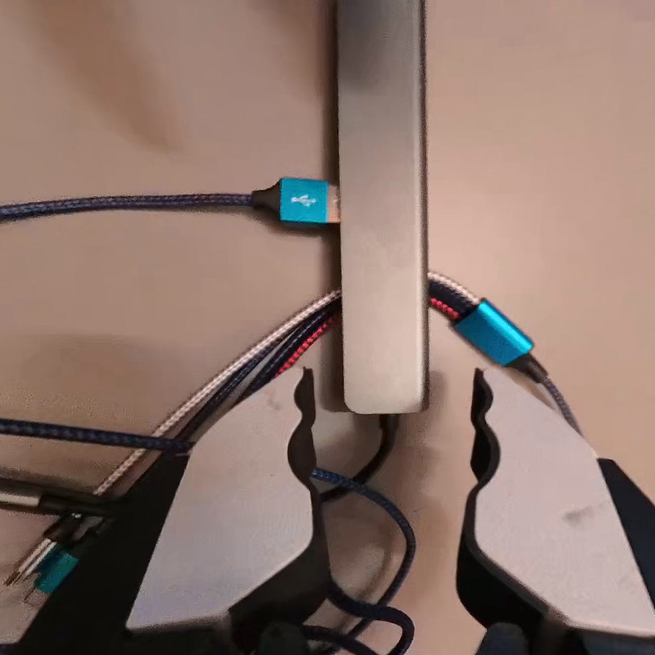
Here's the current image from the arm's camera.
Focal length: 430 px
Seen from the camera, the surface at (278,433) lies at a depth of 98 millimetres.
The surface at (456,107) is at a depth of 163 millimetres.
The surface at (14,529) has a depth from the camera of 150 millimetres.
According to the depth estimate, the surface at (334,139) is 160 millimetres from the camera.
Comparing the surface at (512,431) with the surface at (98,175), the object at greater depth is the surface at (98,175).
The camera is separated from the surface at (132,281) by 155 millimetres.
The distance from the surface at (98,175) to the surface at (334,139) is 74 millimetres.
